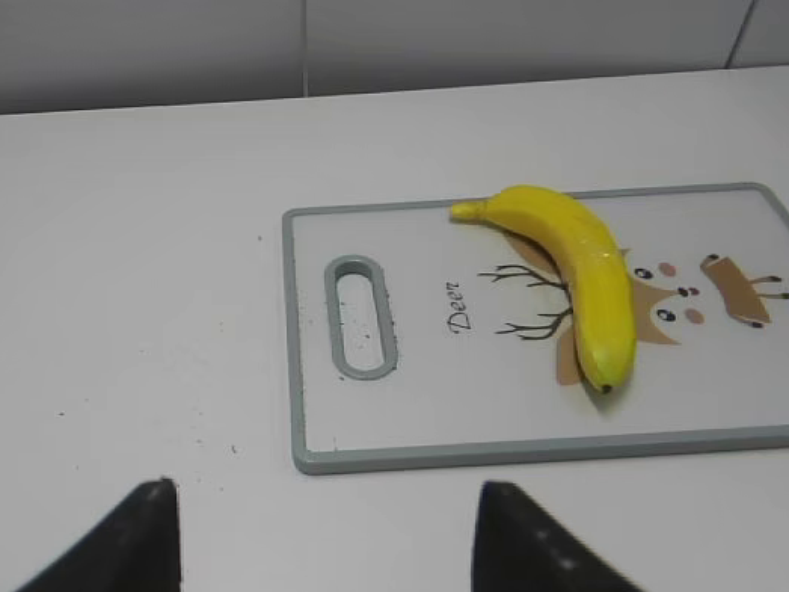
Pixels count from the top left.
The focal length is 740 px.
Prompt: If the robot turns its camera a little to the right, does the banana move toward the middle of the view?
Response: yes

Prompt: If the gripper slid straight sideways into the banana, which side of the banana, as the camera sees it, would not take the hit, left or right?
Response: right

